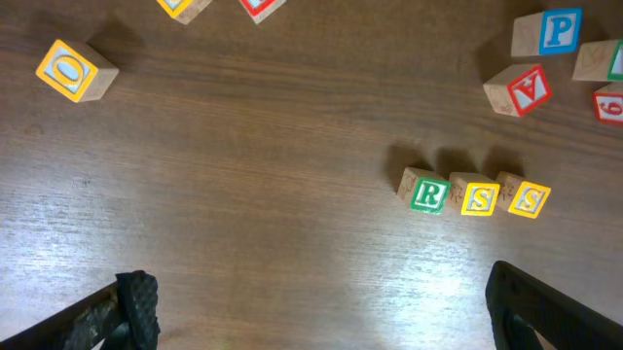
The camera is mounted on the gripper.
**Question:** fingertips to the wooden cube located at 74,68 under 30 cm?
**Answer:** Yes.

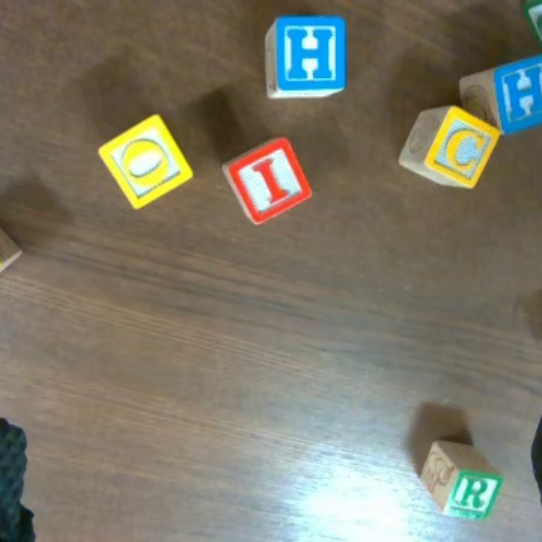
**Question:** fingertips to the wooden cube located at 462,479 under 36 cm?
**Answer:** Yes.

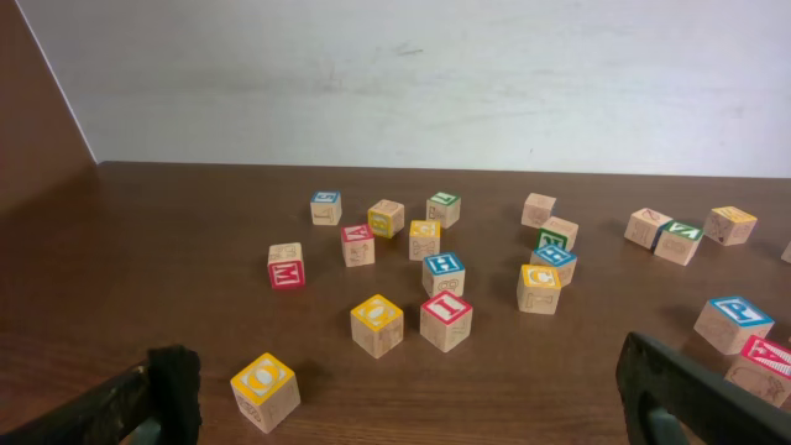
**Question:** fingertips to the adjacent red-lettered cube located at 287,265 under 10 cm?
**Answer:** No.

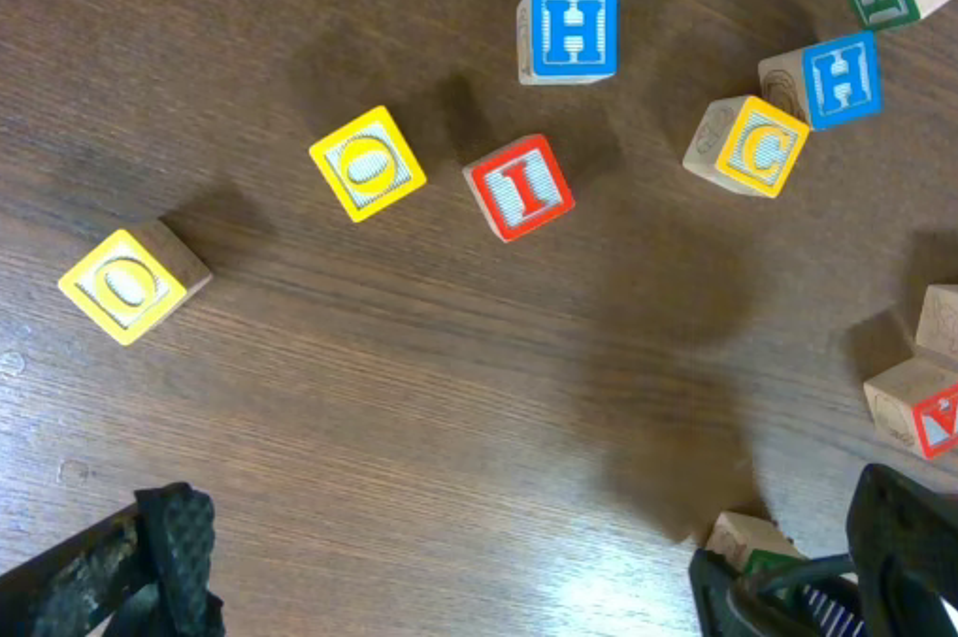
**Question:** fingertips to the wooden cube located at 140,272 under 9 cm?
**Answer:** No.

